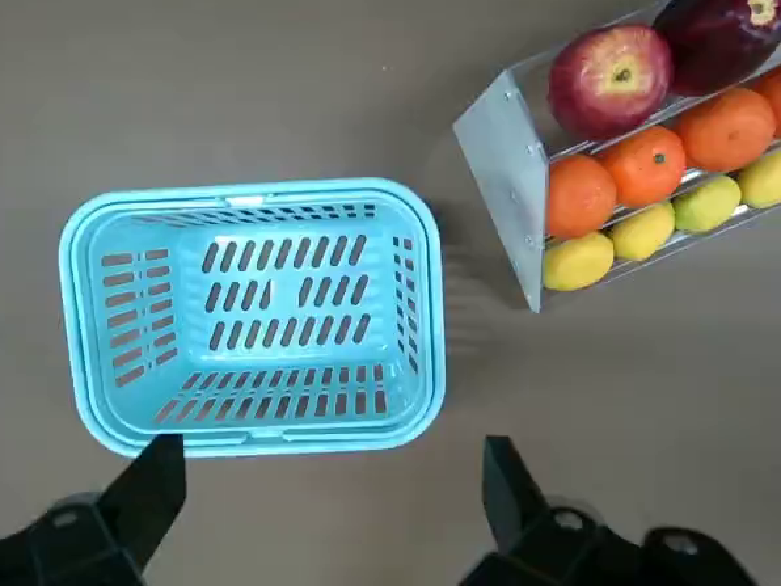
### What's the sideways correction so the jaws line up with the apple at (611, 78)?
16.9 cm right

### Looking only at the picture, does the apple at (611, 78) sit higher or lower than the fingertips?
higher

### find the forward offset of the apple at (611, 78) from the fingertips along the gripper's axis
roughly 20.4 cm

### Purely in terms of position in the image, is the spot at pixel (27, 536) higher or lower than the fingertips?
lower

